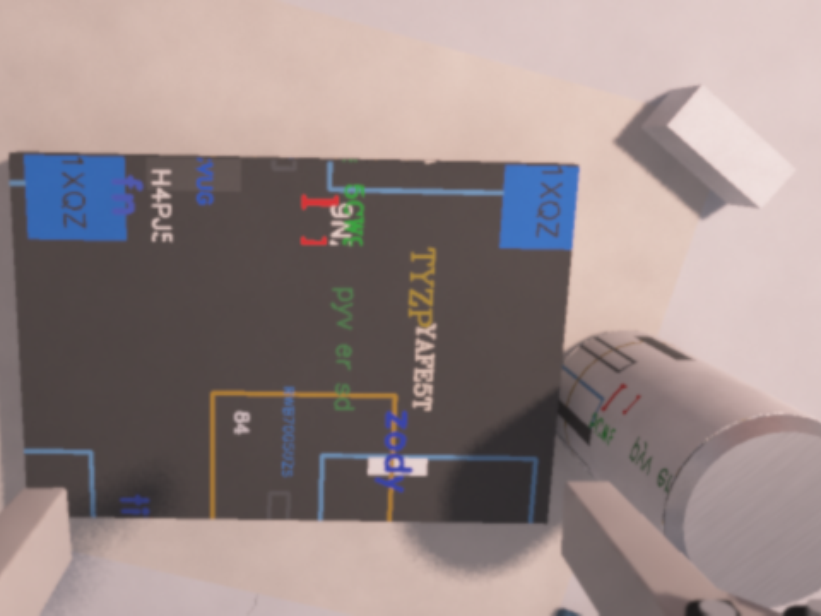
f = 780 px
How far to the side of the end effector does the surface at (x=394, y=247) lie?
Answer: 1.3 inches to the right
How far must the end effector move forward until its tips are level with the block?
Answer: 6.8 inches
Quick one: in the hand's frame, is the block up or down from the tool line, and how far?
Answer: 3.0 inches up
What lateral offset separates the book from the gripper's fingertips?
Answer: 0.3 inches to the left
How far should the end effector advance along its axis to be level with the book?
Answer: 6.6 inches
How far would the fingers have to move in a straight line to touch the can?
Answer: 5.7 inches
